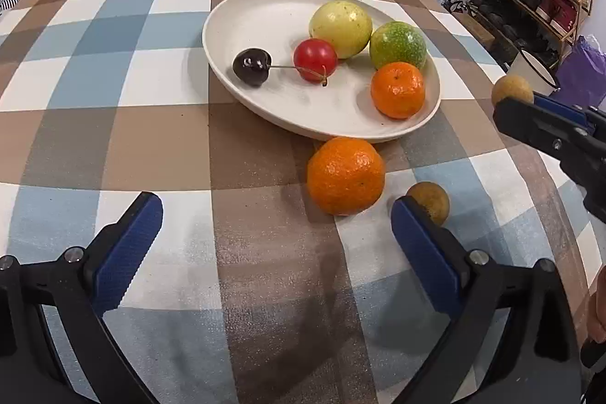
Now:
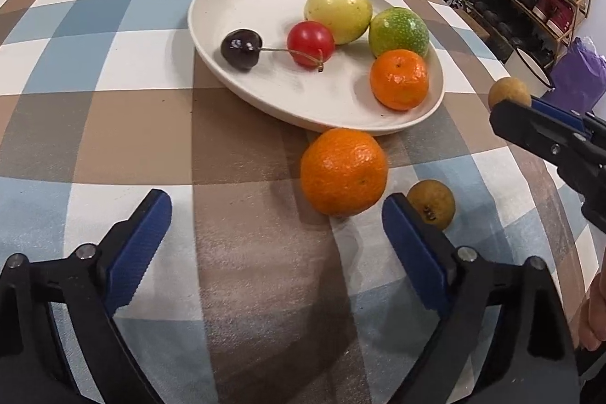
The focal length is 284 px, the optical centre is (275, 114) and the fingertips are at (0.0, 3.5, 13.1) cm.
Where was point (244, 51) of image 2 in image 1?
[254, 69]
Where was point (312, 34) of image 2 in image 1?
[316, 51]
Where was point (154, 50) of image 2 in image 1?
[170, 68]
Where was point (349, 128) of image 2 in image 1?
[350, 137]
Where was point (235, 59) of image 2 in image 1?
[247, 77]
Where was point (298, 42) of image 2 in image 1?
[304, 59]
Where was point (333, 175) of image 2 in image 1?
[335, 178]
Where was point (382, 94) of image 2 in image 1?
[381, 104]
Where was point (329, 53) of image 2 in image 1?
[332, 68]
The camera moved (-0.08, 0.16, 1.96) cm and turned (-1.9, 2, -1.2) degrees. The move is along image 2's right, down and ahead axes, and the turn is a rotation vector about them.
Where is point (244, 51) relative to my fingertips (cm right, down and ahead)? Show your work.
In image 1: (254, 69)
Lens distortion: small
With the camera's turn undone = (254, 69) rotated by (1.9, -2, 1.2) degrees = (245, 59)
Shift in y = 59 - 51 = 8 px, too small to triangulate
Depth ~ 18.6 cm
Right of the camera = (x - centre x) * depth / focal length = (244 - 275) * 18.6 / 284 = -2.0 cm
Down from the camera = (y - centre y) * depth / focal length = (51 - 114) * 18.6 / 284 = -4.1 cm
From the fingertips = (right, down, depth) - fingertips = (-2.0, -4.1, 18.6) - (0.0, 3.5, 13.1) = (-2.0, -7.6, 5.5) cm
If I closed now, would that point be between the fingertips? no
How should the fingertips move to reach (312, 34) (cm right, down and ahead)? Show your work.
In image 1: (316, 51)
Lens distortion: small
With the camera's turn undone = (316, 51) rotated by (1.9, -2, 1.2) degrees = (308, 42)
Shift in y = 42 - 34 = 8 px, too small to triangulate
Depth ~ 19.8 cm
Right of the camera ~ 2.7 cm
Down from the camera ~ -5.8 cm
From the fingertips = (right, down, depth) - fingertips = (2.7, -5.8, 19.8) - (0.0, 3.5, 13.1) = (2.7, -9.3, 6.7) cm
If I closed now, would that point be between the fingertips? no
